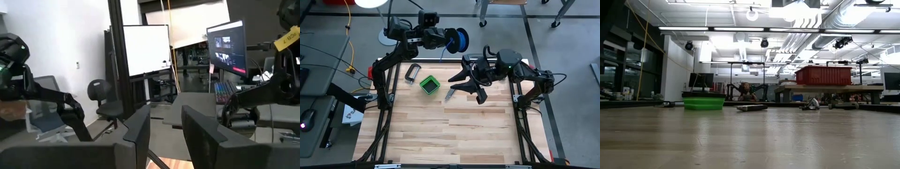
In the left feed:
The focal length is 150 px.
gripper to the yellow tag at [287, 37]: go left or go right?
right

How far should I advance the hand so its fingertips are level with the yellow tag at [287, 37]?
114 mm

